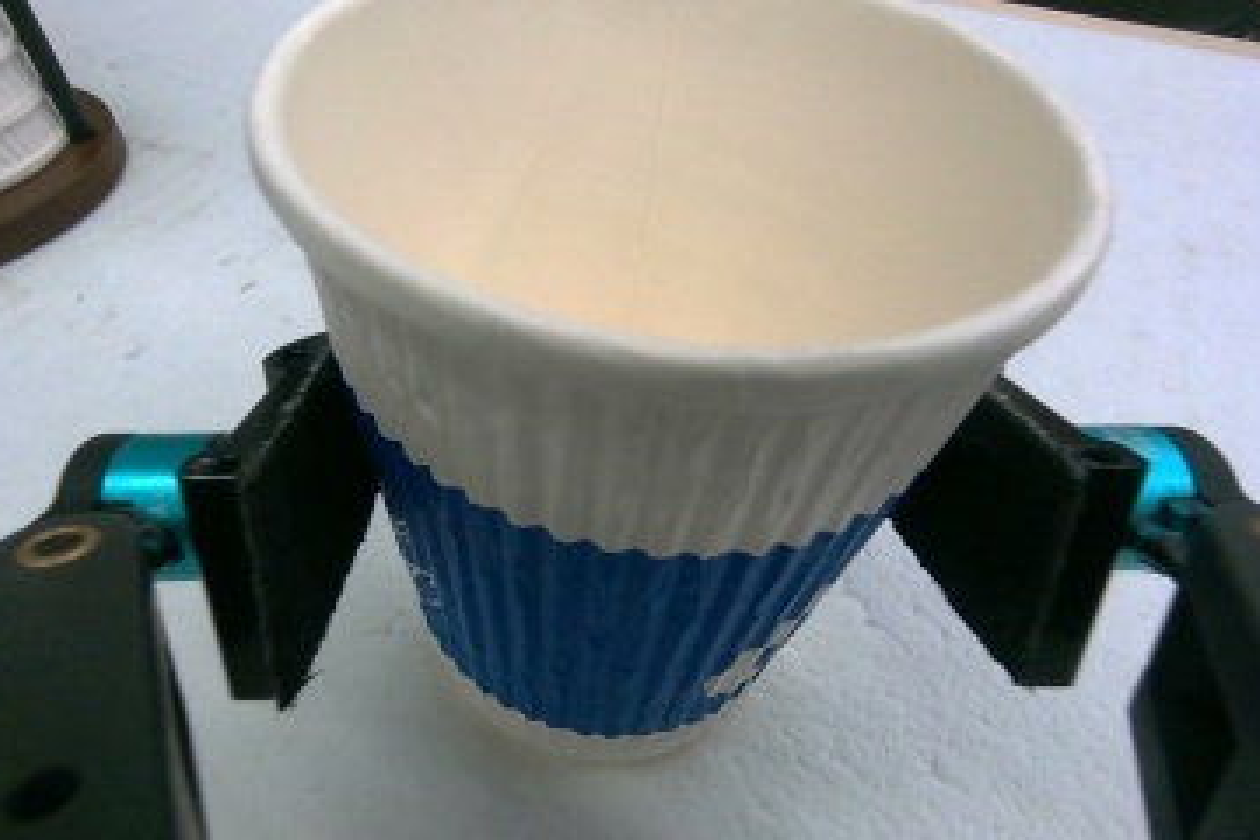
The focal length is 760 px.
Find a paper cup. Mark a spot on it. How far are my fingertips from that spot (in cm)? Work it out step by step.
Where the fingertips would meet: pixel (623, 463), depth: about 11.2 cm
Paper cup: pixel (701, 229), depth: about 10.2 cm
Ahead = object depth - fingertip depth = 10.2 - 11.2 = -1.0 cm
Right of the fingertips: about 1.0 cm
Down from the fingertips: about -3.2 cm
Distance = sqrt(ahead^2 + right^2 + down^2) = sqrt((-1.0)^2 + 1.0^2 + (-3.2)^2) = 3.5 cm
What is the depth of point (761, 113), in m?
0.092
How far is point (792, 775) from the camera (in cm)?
11.6
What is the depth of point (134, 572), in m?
0.061
